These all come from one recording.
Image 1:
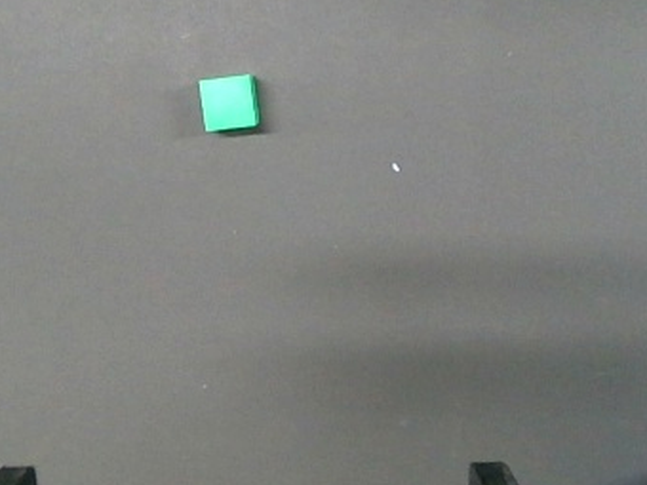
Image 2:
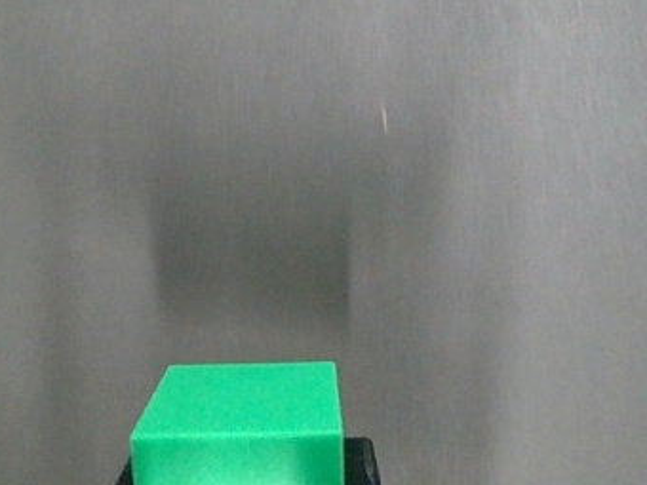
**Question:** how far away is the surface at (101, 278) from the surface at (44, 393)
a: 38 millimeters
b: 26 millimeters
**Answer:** a: 38 millimeters

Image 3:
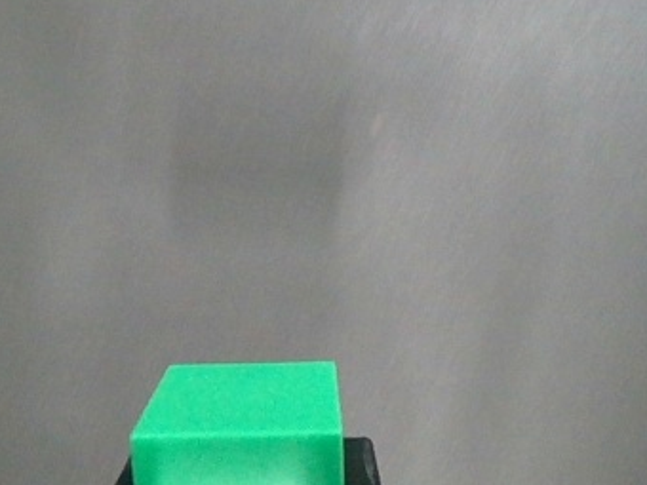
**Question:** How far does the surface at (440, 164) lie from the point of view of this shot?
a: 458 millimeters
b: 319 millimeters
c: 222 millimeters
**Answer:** c: 222 millimeters

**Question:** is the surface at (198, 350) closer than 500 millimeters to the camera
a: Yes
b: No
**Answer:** a: Yes

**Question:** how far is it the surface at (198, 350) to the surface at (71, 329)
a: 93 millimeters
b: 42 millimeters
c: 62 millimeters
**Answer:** b: 42 millimeters

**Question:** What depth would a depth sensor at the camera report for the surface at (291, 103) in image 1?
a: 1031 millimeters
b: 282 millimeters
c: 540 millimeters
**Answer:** c: 540 millimeters

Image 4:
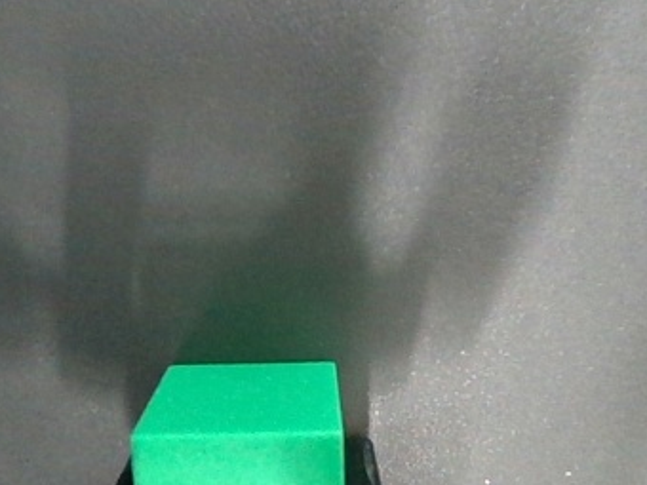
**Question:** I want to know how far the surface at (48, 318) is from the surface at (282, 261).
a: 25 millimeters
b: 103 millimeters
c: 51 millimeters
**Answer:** c: 51 millimeters

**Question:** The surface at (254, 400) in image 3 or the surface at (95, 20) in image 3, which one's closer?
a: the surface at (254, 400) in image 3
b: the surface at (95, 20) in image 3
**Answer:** a: the surface at (254, 400) in image 3

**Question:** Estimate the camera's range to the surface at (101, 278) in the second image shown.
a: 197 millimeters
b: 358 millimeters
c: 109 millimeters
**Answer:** a: 197 millimeters

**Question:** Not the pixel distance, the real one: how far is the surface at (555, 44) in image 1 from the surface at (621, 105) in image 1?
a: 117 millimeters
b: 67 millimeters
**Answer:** b: 67 millimeters

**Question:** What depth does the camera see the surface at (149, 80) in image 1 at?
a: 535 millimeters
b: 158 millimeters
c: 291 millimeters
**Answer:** a: 535 millimeters

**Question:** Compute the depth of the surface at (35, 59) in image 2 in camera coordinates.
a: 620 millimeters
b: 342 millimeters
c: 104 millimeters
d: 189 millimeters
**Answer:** d: 189 millimeters

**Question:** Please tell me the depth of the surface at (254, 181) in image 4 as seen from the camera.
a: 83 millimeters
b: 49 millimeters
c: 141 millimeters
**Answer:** c: 141 millimeters

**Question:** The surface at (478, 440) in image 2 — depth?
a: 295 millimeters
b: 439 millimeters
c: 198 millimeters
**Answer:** c: 198 millimeters

